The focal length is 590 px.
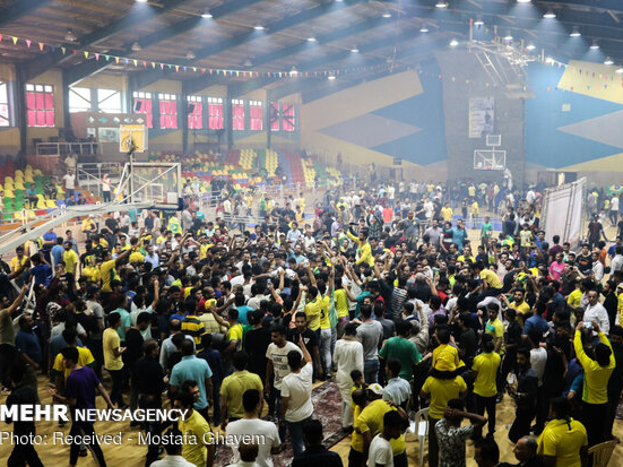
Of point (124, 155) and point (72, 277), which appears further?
point (124, 155)

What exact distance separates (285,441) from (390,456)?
2526 mm

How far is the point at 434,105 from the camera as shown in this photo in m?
34.4

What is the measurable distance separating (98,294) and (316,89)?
30.4 meters

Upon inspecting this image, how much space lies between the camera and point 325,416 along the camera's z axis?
7.26 m

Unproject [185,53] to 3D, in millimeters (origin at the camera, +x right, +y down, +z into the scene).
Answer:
(-5288, -7583, 24990)

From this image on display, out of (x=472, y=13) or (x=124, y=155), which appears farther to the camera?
(x=124, y=155)

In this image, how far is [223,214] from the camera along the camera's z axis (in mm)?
21199

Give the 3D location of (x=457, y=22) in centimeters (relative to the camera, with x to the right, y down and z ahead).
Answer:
(584, -846, 2343)

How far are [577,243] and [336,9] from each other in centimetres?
1127

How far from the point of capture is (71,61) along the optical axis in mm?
22541

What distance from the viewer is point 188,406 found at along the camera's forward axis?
15.8 feet

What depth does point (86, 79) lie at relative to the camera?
25.4m

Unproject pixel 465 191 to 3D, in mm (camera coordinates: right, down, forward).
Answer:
(8238, -2240, 31343)

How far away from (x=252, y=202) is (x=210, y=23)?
6737 millimetres

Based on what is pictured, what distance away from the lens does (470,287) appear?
331 inches

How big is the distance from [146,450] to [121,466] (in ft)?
1.31

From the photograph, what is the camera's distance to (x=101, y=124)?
24.2 metres

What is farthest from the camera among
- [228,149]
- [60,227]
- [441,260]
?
[228,149]

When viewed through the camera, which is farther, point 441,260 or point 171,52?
point 171,52

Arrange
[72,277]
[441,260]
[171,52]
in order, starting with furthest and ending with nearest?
[171,52] > [441,260] > [72,277]

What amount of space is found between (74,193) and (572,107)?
78.4 ft

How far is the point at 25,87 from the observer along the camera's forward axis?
22792mm
